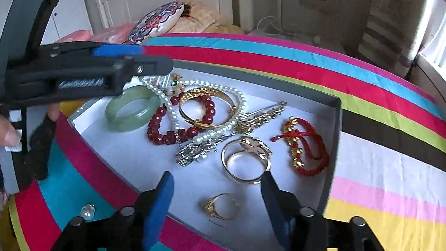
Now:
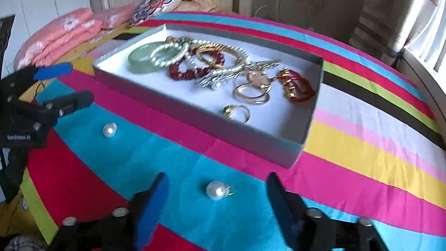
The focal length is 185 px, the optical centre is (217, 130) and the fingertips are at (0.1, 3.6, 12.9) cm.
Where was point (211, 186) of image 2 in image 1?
out of view
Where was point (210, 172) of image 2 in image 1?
out of view
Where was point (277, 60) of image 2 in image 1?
[282, 103]
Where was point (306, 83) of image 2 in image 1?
[318, 140]
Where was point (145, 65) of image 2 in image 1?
[123, 122]
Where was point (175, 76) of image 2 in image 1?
[155, 140]
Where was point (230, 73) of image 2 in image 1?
[220, 135]
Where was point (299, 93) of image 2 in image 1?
[309, 159]
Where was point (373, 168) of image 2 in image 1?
[388, 246]
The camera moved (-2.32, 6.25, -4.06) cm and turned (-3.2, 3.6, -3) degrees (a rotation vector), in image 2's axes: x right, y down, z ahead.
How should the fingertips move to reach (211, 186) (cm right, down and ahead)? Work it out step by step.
Match in image 1: out of view, so can't triangulate
Depth by eye ~ 12.3 cm
Right of the camera ~ -0.4 cm
Down from the camera ~ 3.9 cm
From the fingertips = (right, down, depth) - fingertips = (-0.4, 3.9, 12.3) - (0.1, 3.6, 12.9) = (-0.5, 0.3, -0.6) cm
Between the fingers? yes
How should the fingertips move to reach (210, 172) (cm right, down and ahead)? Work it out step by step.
Match in image 1: out of view, so can't triangulate
Depth by eye ~ 14.1 cm
Right of the camera = (x - centre x) * depth / focal length = (210 - 217) * 14.1 / 185 = -0.5 cm
Down from the camera = (y - centre y) * depth / focal length = (172 - 130) * 14.1 / 185 = 3.2 cm
From the fingertips = (right, down, depth) - fingertips = (-0.5, 3.2, 14.1) - (0.1, 3.6, 12.9) = (-0.6, -0.4, 1.2) cm
Between the fingers? maybe
